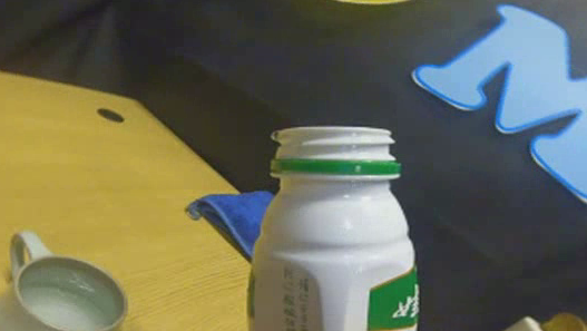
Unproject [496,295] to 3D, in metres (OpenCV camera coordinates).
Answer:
(0.291, 0.195, 0.434)

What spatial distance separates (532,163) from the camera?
44.2 cm

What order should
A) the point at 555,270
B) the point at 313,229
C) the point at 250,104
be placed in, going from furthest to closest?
the point at 250,104, the point at 555,270, the point at 313,229

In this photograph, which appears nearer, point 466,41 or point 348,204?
point 348,204

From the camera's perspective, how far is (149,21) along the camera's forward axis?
710 mm

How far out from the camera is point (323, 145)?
0.334ft

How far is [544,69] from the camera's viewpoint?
454 millimetres

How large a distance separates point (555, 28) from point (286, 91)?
469 mm

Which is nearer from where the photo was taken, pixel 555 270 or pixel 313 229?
pixel 313 229

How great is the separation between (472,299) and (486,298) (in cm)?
2.0

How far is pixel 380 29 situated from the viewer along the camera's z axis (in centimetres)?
56.3

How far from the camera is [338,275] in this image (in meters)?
0.092

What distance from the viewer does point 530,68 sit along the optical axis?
0.462m

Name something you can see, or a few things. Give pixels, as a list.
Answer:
- water bottle (334, 294)
- teapot (61, 319)

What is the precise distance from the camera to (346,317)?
9.2 centimetres

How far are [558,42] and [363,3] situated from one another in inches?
12.81

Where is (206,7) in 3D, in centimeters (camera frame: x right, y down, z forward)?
(-17.8, -38.2, 68.3)

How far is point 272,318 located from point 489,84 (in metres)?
0.521
